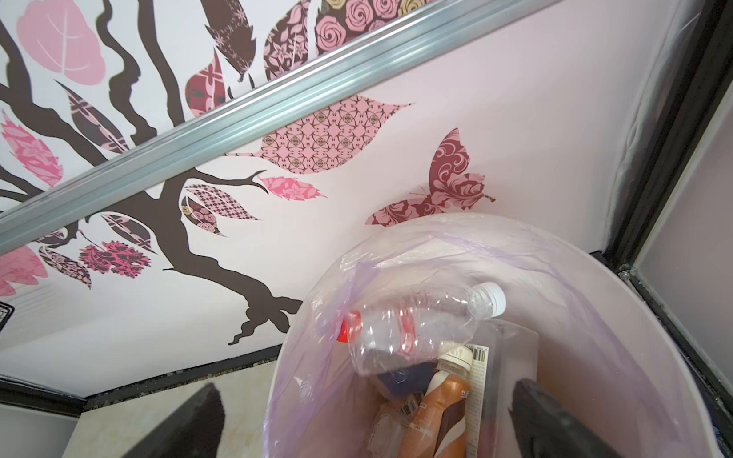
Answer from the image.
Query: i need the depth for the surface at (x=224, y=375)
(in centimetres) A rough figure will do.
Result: 61 centimetres, roughly.
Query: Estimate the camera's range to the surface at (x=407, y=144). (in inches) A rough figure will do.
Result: 14 inches.
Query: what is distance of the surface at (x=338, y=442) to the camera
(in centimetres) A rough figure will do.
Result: 28 centimetres from the camera.
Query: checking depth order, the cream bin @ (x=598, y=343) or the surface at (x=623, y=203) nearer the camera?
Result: Closer: the cream bin @ (x=598, y=343)
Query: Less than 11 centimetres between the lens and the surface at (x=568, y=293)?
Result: nope
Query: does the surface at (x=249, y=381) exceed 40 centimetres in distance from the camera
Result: yep
